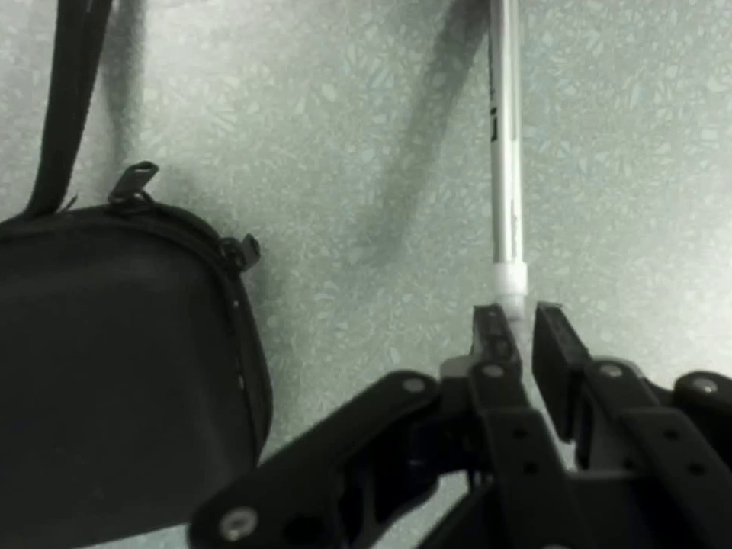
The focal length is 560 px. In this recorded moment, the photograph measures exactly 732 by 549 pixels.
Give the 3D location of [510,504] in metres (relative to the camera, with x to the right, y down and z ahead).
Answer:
(0.020, 0.032, 0.077)

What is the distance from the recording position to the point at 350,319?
8.75 inches

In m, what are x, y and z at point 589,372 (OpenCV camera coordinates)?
(0.051, 0.022, 0.124)

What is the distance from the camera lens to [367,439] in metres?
0.103

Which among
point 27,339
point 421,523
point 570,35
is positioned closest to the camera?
point 27,339

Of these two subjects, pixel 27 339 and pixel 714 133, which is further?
pixel 714 133

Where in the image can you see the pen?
[505,153]

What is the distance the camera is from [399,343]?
0.225 m

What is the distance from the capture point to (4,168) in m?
0.209

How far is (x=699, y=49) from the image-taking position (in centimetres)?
19.8

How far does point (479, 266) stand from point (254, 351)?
0.091 meters

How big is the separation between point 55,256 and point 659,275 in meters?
0.213

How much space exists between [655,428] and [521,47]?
15.1 cm

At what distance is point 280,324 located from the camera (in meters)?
0.222

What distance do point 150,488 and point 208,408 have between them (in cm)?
3.2

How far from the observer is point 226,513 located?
8.8cm

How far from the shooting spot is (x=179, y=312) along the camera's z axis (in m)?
0.167

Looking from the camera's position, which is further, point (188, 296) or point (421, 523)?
point (421, 523)
